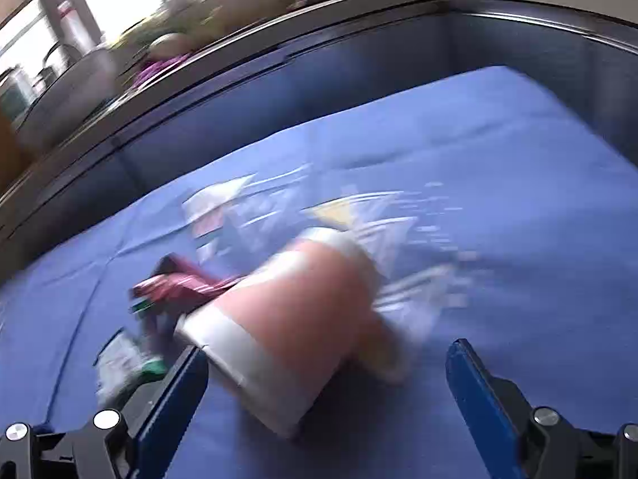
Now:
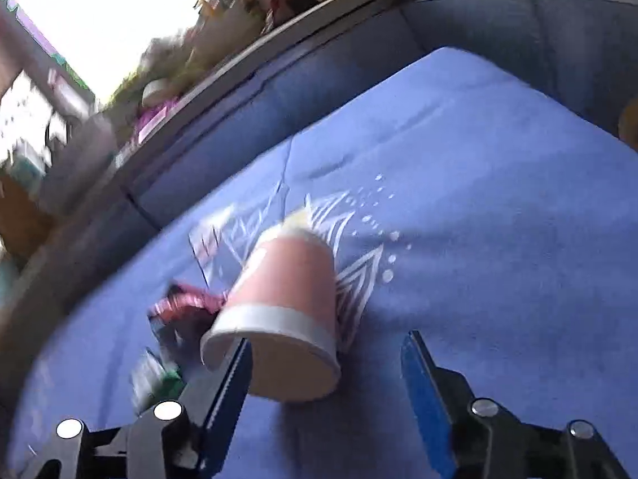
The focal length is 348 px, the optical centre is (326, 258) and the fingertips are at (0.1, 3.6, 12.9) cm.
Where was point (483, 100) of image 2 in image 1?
[547, 132]
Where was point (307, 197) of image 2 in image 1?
[345, 189]
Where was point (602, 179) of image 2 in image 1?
out of view
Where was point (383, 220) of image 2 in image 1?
[447, 235]
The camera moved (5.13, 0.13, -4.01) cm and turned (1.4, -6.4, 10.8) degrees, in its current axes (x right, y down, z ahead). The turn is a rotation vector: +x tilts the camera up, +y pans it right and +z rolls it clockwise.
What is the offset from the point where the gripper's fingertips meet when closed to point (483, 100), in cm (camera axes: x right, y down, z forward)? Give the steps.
Match in image 1: (547, 132)
Lens distortion: too large to triangulate
Estimated depth ≈ 25.3 cm
Right of the camera ≈ 13.4 cm
Down from the camera ≈ -13.4 cm
From the fingertips = (right, down, depth) − fingertips = (13.4, -13.4, 25.3) − (0.1, 3.6, 12.9) = (13.3, -17.0, 12.4) cm
Between the fingers? no
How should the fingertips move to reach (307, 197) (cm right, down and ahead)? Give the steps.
Match in image 1: (345, 189)
Lens distortion: small
With the camera's turn undone = (345, 189) rotated by (-1.4, 6.4, -10.8) degrees = (371, 191)
Disparity in x = 371 − 307 = 64 px
Pixels from centre = 371 − 326 = 45 px
Depth = (focal length × move right − pixels from centre × move ahead) / disparity = (348 × 5.13 − 45 × (-4.01)) / 64 = (1785.24 − (-180.45)) / 64 = 1965.69 / 64 = 30.7 cm
Right of the camera = (x − centre x) × depth / focal length = (307 − 326) × 30.7 / 348 = -1.7 cm
Down from the camera = (y − centre y) × depth / focal length = (197 − 258) × 30.7 / 348 = -5.4 cm
From the fingertips = (right, down, depth) − fingertips = (-1.7, -5.4, 30.7) − (0.1, 3.6, 12.9) = (-1.8, -9.0, 17.8) cm
Between the fingers? no
